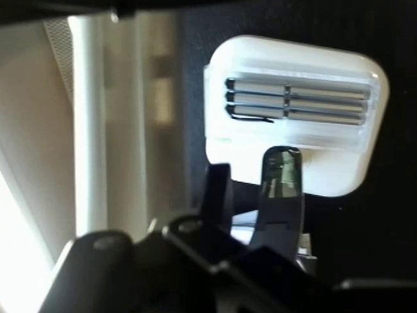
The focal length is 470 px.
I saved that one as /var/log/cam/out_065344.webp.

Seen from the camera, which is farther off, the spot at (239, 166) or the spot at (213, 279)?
the spot at (239, 166)
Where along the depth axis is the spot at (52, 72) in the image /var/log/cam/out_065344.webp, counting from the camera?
0.560 m
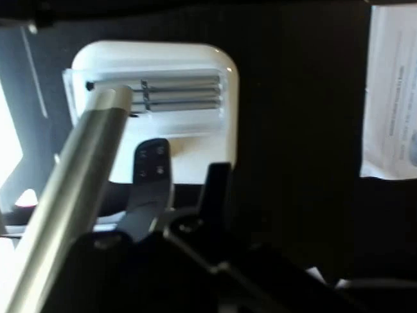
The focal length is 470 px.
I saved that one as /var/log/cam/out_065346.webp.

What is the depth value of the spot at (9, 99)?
0.560 m
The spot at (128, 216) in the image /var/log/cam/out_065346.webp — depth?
0.475 m
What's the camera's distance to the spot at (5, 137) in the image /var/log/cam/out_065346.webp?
0.585 m
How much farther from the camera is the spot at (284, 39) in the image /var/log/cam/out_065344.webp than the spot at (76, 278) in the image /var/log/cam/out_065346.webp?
0.341 m
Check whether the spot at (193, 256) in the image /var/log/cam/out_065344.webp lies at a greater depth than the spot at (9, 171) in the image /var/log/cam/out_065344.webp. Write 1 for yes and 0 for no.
0
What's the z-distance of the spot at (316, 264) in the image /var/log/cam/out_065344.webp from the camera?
0.606 m
